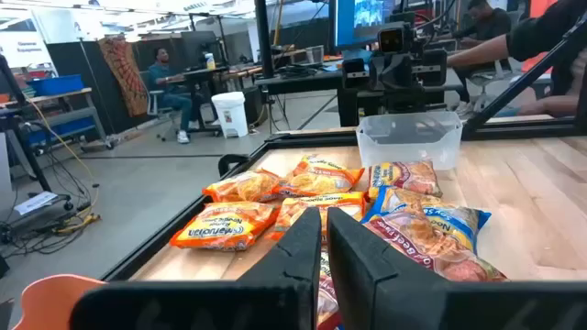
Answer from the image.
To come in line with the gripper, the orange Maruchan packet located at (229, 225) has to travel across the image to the right.
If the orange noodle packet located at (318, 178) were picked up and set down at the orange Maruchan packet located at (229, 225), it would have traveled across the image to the left.
